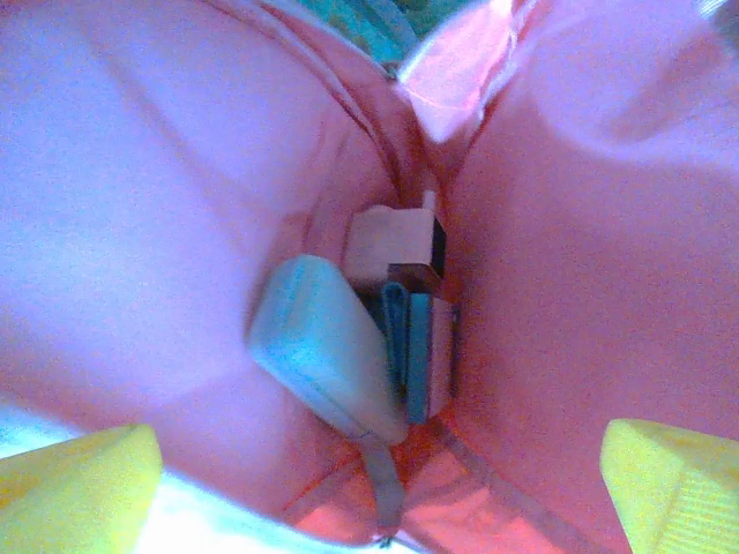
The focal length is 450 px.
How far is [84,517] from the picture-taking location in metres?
0.07

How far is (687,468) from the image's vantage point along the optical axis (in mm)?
70

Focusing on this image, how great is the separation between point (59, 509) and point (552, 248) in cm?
22.7

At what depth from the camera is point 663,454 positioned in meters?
0.07

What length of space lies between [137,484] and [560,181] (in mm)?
225

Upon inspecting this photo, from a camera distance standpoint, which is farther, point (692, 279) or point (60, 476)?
point (692, 279)

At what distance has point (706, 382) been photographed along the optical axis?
186 mm

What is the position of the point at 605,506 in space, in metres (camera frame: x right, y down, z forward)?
(0.107, 0.105, 0.205)

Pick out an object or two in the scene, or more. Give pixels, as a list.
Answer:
- pale blue pouch (323, 346)

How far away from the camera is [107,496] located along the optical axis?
0.08 m

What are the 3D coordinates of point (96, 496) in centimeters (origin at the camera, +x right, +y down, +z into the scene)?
(-4.6, 3.6, 7.4)

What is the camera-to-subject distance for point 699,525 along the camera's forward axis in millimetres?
68

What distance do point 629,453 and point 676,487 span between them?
0.48 inches

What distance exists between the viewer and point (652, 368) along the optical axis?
0.653 ft

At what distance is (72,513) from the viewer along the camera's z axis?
68 millimetres
